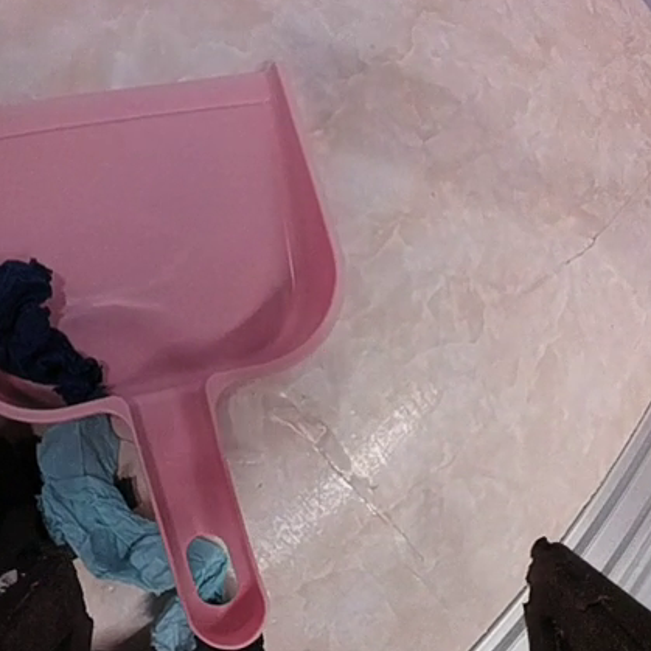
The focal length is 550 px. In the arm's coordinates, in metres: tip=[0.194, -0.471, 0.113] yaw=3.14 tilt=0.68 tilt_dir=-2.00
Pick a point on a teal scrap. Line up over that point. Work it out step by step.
Teal scrap: at (97, 507)
Where the gripper would land: (228, 507)
Offset right in the image: about -0.043 m
Offset up in the image: about -0.001 m
Image right, in the arm's axes = (cos(yaw), sin(yaw)) = (cos(3.14), sin(3.14)) = (-1.000, 0.002)
Image up, in the arm's axes = (-sin(yaw), cos(yaw)) = (-0.002, -1.000)
Move = offset right * image right + offset up * image up = -0.043 * (-1.000, 0.002) + (-0.001) * (-0.002, -1.000) = (0.043, 0.001) m
Goal = tip + move = (0.194, -0.471) + (0.043, 0.001) = (0.237, -0.470) m
Length of the move = sqrt(0.043^2 + 0.001^2) = 0.043 m
Lined up to begin with (within 0.02 m)? 0.043 >= 0.02, so no
